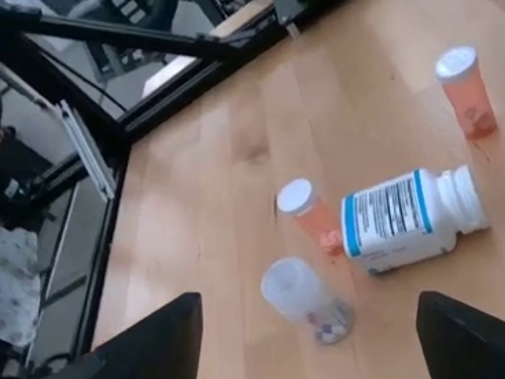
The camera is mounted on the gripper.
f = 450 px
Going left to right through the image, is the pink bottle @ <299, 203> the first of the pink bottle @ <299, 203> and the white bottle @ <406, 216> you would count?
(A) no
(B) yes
B
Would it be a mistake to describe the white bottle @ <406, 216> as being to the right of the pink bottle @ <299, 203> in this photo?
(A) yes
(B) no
B
